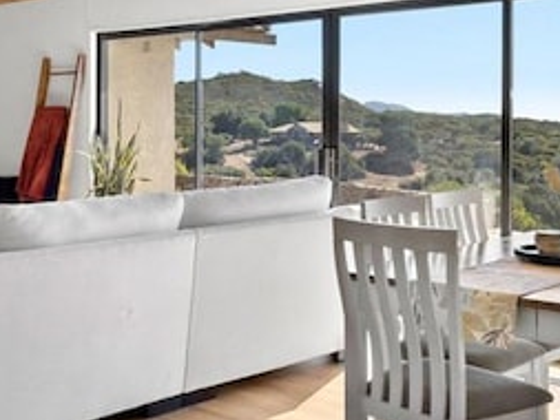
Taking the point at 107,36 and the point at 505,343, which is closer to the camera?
the point at 505,343

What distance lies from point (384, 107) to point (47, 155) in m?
3.24

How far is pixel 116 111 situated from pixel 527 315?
17.8 feet

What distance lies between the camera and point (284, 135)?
6.41 meters

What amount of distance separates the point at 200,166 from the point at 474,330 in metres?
4.54

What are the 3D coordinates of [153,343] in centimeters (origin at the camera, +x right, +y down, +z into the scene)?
(-51, 53, 363)

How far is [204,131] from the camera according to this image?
6966mm

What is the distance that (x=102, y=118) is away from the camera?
24.4ft

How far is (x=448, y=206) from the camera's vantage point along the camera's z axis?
383cm

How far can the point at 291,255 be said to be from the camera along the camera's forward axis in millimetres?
4189

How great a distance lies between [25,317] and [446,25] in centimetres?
325

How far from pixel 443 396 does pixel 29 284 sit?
56.9 inches

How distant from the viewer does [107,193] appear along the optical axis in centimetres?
692

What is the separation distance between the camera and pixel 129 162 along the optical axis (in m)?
7.02

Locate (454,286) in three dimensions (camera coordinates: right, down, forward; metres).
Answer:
(0.45, 0.19, 2.45)

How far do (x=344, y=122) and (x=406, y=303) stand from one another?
3453 mm

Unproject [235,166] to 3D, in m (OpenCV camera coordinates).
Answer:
(-0.35, -0.33, 6.84)

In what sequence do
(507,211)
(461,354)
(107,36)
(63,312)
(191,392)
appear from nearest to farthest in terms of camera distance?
1. (461,354)
2. (63,312)
3. (191,392)
4. (507,211)
5. (107,36)

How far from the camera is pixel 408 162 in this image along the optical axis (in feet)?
18.5

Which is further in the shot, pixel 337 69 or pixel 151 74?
pixel 151 74

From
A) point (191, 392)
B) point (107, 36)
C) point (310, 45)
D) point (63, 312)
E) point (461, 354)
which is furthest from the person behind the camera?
point (107, 36)

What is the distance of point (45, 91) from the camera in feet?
24.9

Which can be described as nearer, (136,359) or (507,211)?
(136,359)
